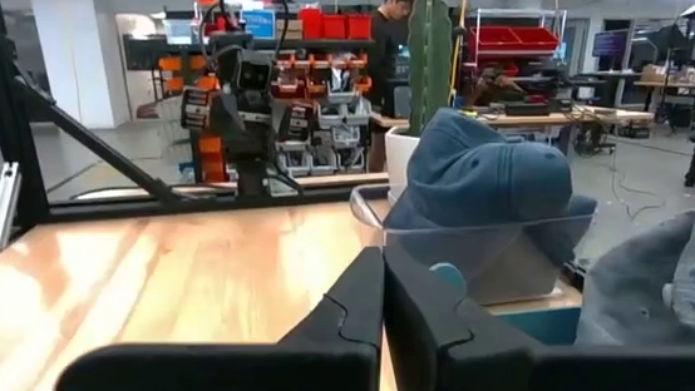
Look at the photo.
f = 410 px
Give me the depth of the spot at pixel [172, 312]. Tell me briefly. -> Estimated at 42.7 cm.
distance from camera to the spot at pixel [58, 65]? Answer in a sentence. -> Its depth is about 463.8 cm.
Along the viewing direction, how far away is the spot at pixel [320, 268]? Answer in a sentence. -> The depth is 52.2 cm.
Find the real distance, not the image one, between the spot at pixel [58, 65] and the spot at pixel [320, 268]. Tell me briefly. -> Just about 555.8 cm.
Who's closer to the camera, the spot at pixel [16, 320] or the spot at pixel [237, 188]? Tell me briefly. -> The spot at pixel [16, 320], by the look of it.
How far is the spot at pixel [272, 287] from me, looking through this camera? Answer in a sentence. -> That's 47.8 cm.
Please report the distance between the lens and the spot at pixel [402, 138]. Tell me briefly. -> About 65.2 cm from the camera.
